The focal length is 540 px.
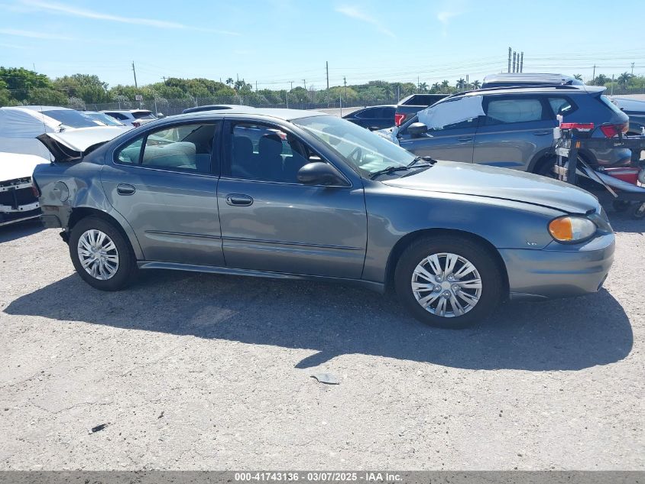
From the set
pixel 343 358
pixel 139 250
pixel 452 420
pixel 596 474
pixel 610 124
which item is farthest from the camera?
pixel 610 124

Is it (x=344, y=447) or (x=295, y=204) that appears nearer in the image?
(x=344, y=447)

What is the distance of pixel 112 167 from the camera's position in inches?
196

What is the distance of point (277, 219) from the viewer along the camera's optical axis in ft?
14.5

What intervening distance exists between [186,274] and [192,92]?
53835 mm

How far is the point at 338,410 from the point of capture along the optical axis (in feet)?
10.4

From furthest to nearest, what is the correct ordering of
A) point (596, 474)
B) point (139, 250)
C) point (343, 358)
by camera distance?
point (139, 250) > point (343, 358) > point (596, 474)

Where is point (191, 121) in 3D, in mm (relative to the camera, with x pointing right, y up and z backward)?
(-1163, 1065, -4835)

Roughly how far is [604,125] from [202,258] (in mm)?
6130

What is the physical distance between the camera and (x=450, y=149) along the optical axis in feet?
28.0

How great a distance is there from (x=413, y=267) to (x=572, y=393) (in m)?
1.38

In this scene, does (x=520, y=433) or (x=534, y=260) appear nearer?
(x=520, y=433)

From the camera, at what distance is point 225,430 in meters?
3.01

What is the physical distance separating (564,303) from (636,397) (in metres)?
1.46

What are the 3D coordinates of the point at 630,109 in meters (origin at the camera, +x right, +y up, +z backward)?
(7.89, 3.39, -13.96)

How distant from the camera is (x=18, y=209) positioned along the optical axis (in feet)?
24.1

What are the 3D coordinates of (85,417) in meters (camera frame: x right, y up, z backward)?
(-1.38, -1.03, -3.18)

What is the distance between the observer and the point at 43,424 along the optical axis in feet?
10.3

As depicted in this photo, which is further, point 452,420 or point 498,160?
point 498,160

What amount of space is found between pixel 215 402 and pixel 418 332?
1.63 metres

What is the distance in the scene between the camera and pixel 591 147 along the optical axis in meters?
6.87

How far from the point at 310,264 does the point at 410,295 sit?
2.75 feet

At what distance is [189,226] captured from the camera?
471 centimetres
